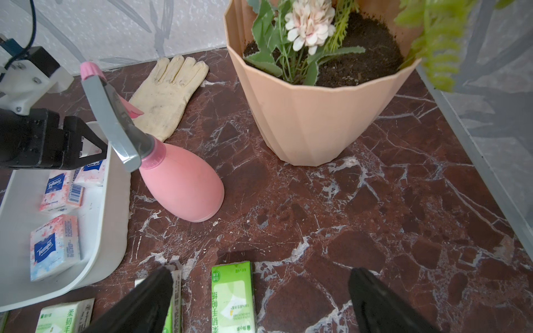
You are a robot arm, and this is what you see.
Between the cream glove at x=161, y=97 and the green pack at x=232, y=294, which object is the farther one from the gripper's fingertips? The cream glove.
The cream glove at x=161, y=97 doesn't move, so does the white storage box at x=102, y=213 have to travel farther from the camera or closer to the camera to get to it? Farther.
Direction in the image for moving the green pack at x=232, y=294 to the spray bottle at x=182, y=181? Answer up or down. Up.
